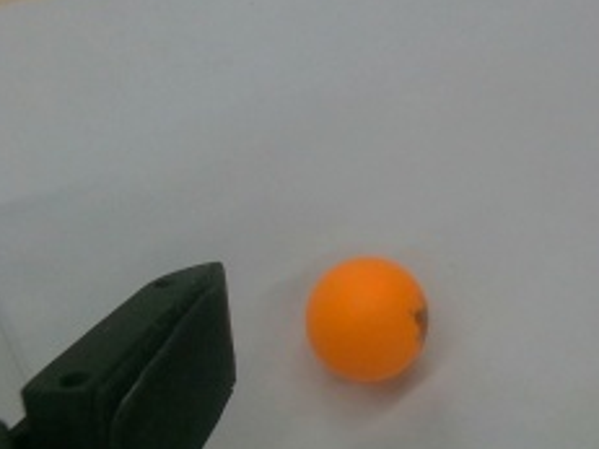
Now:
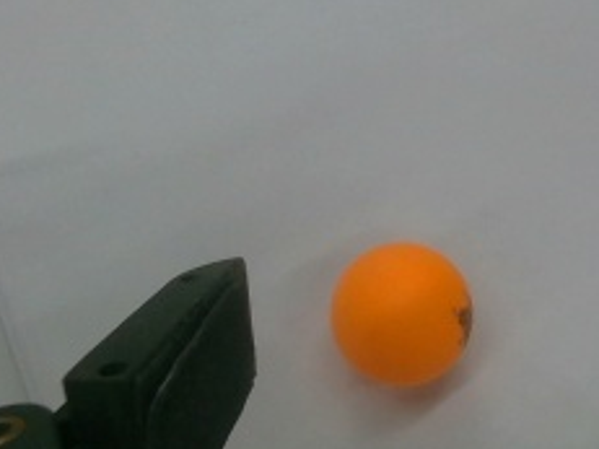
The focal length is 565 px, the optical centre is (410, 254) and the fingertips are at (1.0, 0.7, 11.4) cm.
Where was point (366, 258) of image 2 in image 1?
[335, 273]
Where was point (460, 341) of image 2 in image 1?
[417, 338]
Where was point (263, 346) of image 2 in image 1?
[243, 355]
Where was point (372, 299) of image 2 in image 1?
[341, 308]
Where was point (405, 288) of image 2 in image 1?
[370, 297]
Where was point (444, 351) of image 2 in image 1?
[404, 348]
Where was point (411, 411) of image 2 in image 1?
[380, 405]
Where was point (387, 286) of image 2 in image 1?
[354, 296]
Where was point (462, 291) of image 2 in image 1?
[418, 296]
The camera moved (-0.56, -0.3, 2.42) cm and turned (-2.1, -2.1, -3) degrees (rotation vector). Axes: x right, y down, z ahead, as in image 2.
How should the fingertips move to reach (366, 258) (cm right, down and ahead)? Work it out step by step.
Same point in image 1: (335, 273)
Lens distortion: small, but the point shifts too little to triangulate reliably
Estimated depth ≈ 15.3 cm
Right of the camera = (x - centre x) · depth / focal length = (366 - 410) · 15.3 / 565 = -1.2 cm
Down from the camera = (y - centre y) · depth / focal length = (258 - 254) · 15.3 / 565 = 0.1 cm
Offset = (right, down, depth) - fingertips = (-1.2, 0.1, 15.3) - (1.0, 0.7, 11.4) = (-2.2, -0.6, 3.9) cm
Between the fingers? no
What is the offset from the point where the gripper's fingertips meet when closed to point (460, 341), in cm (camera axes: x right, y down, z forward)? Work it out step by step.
Same point in image 1: (417, 338)
Lens distortion: small
Corrected for the turn = (417, 338) rotated by (2.1, 2.1, 3) degrees = (434, 318)
Disparity in x = 434 - 460 = -26 px
Pixels from centre = 434 - 410 = 24 px
Depth = (focal length · move right - pixels from centre · move ahead) / disparity = (565 · (-0.56) - 24 · 2.42) / (-26) = (-316.4 - 58.08) / (-26) = -374.48 / (-26) = 14.4 cm
Right of the camera = (x - centre x) · depth / focal length = (460 - 410) · 14.4 / 565 = 1.3 cm
Down from the camera = (y - centre y) · depth / focal length = (341 - 254) · 14.4 / 565 = 2.2 cm
Offset = (right, down, depth) - fingertips = (1.3, 2.2, 14.4) - (1.0, 0.7, 11.4) = (0.3, 1.5, 3.0) cm
Between the fingers? no
